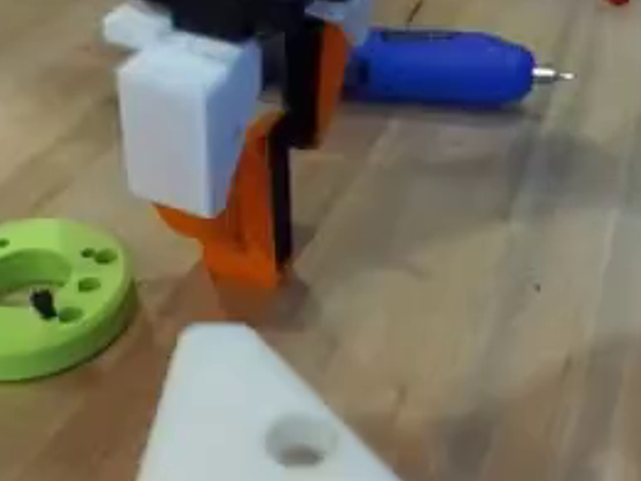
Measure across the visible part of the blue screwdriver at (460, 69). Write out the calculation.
Real span ≈ 4.4 cm
Opposite edges: (458, 106), (463, 33)
Span in pixels = √((463 − 458)² + (106 − 33)²) = 73 px
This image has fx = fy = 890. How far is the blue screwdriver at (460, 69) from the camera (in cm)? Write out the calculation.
Depth = focal length × real span ÷ span in pixels = 890 × 4.4 ÷ 73 = 53.6 cm
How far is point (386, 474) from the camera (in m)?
0.13
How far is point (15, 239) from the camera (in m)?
0.40
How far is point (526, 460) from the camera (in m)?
0.35
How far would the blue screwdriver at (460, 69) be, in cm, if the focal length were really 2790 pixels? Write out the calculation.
Depth = focal length × real span ÷ span in pixels = 2790 × 4.4 ÷ 73 = 168.2 cm
